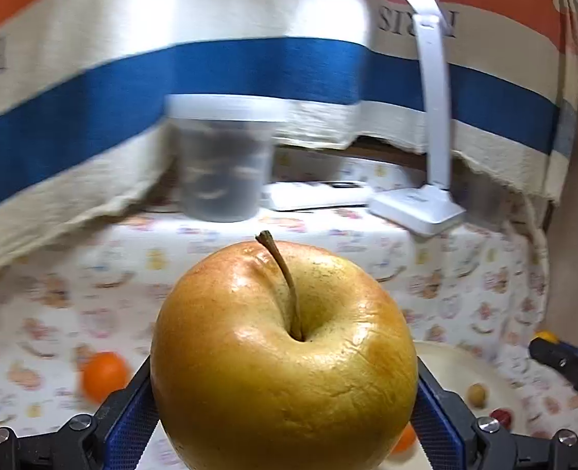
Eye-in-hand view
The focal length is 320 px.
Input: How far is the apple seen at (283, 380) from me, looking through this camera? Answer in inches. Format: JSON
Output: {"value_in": 2.6}
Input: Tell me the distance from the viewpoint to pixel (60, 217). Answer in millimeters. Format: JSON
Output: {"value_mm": 186}
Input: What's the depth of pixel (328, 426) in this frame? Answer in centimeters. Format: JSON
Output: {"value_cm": 6.1}
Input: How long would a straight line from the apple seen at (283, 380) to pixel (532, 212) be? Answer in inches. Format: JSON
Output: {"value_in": 19.4}
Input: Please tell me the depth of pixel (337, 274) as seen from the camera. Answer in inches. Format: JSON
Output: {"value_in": 3.7}
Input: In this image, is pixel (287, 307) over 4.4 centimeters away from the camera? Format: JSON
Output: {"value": true}
